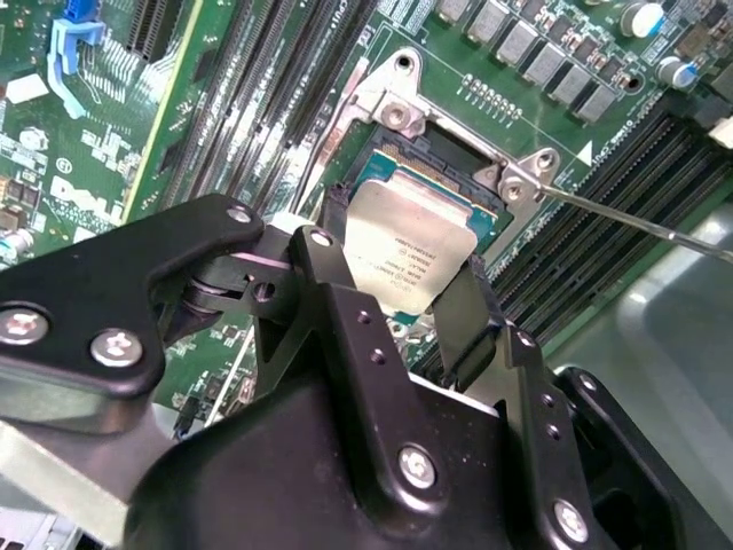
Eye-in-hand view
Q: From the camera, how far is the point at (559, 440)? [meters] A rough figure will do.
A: 0.08 m.
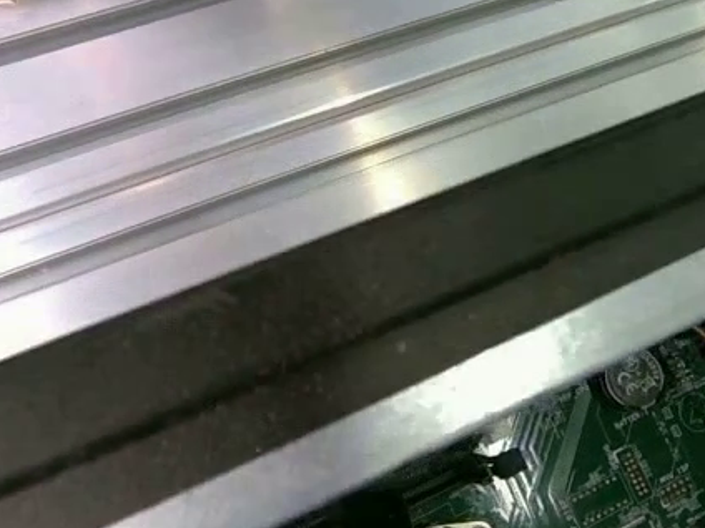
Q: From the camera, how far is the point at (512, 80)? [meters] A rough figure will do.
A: 0.26 m.
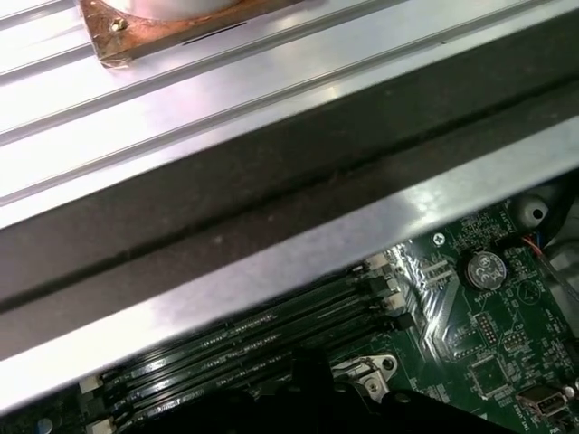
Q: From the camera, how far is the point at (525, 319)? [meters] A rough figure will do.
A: 0.18 m.
